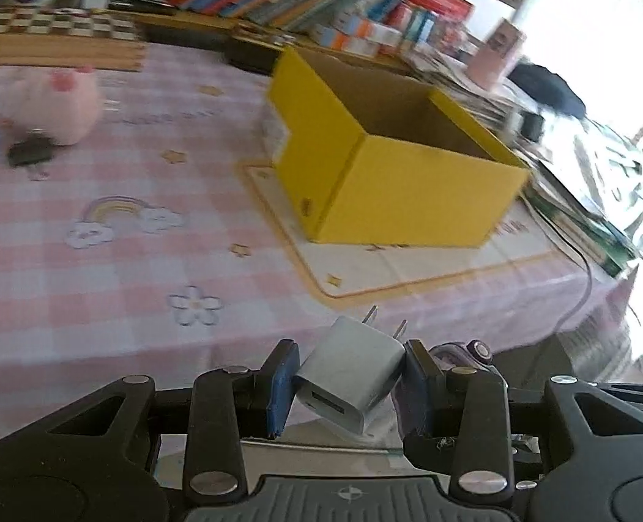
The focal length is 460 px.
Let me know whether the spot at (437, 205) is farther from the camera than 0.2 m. yes
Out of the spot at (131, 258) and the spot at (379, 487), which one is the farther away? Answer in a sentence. It's the spot at (131, 258).
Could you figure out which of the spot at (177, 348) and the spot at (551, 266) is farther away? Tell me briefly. The spot at (551, 266), I'd say.
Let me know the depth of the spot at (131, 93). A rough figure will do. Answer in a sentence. It's 0.51 m away.
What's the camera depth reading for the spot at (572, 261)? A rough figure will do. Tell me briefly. Roughly 0.63 m from the viewpoint.
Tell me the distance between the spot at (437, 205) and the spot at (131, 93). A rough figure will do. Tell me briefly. Somewhere around 0.39 m.
